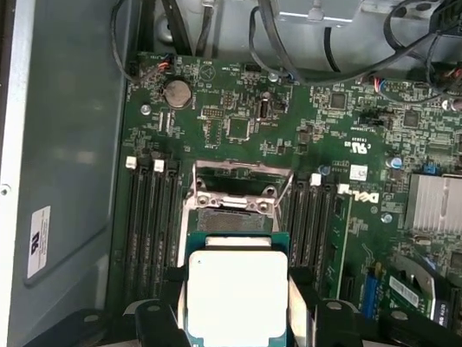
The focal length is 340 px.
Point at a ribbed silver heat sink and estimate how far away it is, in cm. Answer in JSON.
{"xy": [440, 202], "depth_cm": 25.9}
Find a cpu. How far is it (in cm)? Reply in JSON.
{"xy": [237, 297], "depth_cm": 14.2}
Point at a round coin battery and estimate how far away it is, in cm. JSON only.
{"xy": [178, 93], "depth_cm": 26.2}
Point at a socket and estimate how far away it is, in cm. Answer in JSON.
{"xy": [237, 197], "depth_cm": 26.5}
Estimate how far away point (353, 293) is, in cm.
27.1
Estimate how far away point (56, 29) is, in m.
0.155
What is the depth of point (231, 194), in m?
0.267
